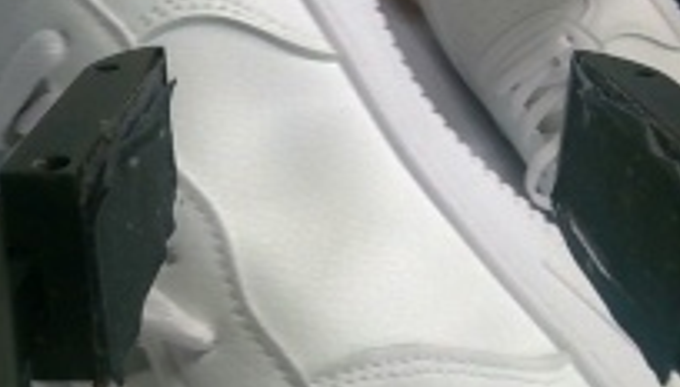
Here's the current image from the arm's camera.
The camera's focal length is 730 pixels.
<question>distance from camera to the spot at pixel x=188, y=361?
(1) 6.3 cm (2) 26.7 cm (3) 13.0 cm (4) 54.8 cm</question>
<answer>3</answer>
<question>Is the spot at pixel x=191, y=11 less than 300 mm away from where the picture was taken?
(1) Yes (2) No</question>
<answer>1</answer>
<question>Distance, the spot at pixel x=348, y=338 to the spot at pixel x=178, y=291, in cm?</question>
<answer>3.2 cm</answer>
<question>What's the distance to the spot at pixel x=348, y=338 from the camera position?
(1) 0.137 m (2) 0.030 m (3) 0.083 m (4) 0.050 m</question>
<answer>1</answer>
